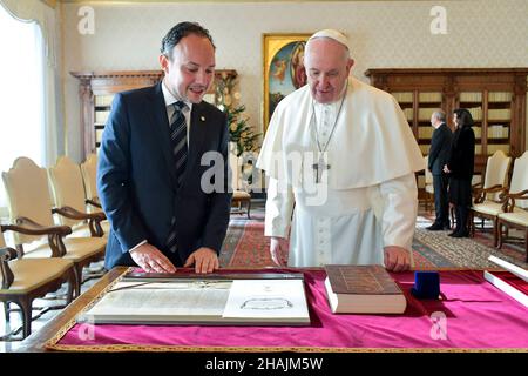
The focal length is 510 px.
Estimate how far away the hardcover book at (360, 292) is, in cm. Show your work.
Edges: (325, 291), (403, 291)
Real size ≈ 20.7 cm
Size in pixels = 403 - 325 = 78 px
Depth = focal length * real size / size in pixels = 510 * 20.7 / 78 = 135.3 cm
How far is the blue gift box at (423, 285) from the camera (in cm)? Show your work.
Edges: (411, 288), (440, 288)
Real size ≈ 8.6 cm
Size in pixels = 440 - 411 = 29 px
Depth = focal length * real size / size in pixels = 510 * 8.6 / 29 = 151.2 cm
